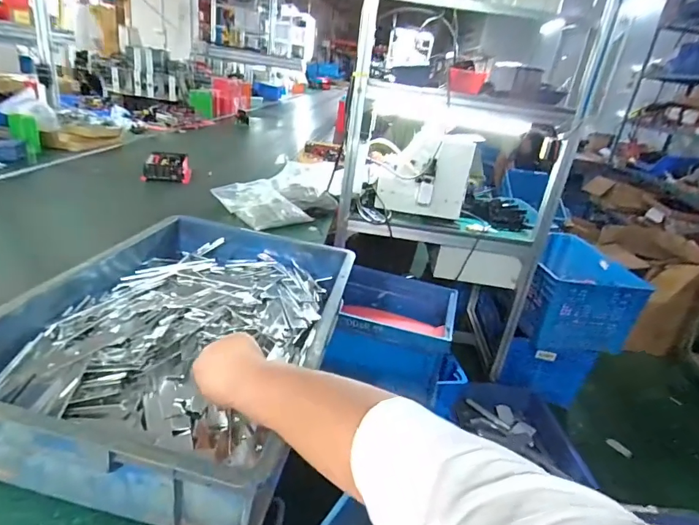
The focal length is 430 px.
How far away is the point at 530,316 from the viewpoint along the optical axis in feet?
5.850

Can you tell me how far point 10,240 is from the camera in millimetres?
1161

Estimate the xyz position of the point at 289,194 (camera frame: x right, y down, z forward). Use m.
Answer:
(-0.212, -0.241, 1.521)

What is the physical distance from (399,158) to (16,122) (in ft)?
5.031

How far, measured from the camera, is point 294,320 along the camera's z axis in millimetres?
756

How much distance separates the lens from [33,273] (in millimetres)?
1106

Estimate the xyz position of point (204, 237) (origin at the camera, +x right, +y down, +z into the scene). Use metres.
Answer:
(-0.317, -0.054, 0.944)

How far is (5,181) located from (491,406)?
6.646 feet

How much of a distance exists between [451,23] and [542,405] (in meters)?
1.512

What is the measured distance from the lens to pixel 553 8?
1.358 metres

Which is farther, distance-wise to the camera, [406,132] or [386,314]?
[406,132]

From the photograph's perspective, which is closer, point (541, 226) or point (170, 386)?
point (170, 386)

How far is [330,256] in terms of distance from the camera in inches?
37.29

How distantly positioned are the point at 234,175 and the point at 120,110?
94.3cm

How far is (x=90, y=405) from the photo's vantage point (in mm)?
589

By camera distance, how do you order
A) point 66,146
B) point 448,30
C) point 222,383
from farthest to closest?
point 66,146
point 448,30
point 222,383

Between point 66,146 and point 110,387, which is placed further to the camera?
point 66,146

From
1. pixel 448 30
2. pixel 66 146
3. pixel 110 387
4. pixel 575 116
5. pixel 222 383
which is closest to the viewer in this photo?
pixel 222 383

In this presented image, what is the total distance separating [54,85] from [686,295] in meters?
3.222

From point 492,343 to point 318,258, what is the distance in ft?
4.487

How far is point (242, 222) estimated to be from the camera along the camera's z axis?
1.395m

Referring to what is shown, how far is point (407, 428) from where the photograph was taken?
0.340 m

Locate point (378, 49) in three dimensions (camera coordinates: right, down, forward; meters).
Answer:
(0.114, -0.843, 1.707)
